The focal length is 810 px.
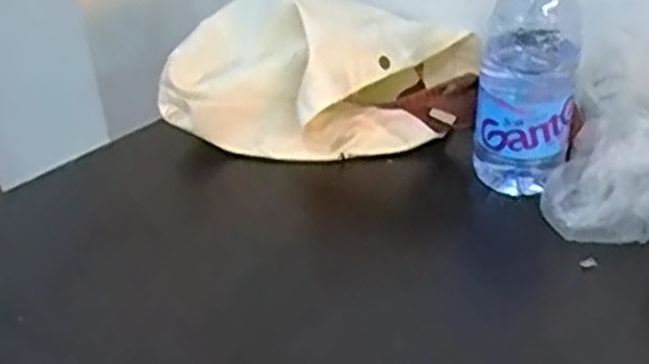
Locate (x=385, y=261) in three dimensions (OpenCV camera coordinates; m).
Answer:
(0.046, 0.060, 0.609)

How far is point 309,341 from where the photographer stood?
1.789 ft

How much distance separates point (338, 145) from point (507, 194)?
14.2 cm

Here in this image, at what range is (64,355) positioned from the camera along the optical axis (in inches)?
20.12

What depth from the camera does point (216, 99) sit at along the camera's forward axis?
65.9 cm

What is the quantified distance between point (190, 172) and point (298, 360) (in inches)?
8.18

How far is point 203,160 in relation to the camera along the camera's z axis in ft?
2.248

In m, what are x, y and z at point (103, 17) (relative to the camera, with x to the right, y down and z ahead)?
(-0.296, -0.221, 1.097)

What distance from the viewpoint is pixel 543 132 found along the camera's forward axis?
592 millimetres

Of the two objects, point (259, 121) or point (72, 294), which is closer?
point (72, 294)

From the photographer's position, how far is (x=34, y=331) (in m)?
0.522

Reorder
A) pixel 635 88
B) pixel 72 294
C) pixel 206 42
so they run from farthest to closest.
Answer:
pixel 206 42 → pixel 635 88 → pixel 72 294

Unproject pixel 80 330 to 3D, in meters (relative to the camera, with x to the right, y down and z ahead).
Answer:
(-0.156, 0.095, 0.525)

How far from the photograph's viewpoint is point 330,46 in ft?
2.133

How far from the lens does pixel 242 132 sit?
0.666 meters

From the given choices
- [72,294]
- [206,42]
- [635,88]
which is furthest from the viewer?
[206,42]

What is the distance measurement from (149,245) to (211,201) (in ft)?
0.255

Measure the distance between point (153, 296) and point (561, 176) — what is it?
0.314 m

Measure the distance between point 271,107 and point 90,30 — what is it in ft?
1.766

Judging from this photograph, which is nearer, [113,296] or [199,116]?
[113,296]

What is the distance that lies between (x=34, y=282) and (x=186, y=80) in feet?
0.659

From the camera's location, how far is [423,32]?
29.19 inches

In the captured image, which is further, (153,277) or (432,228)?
(432,228)
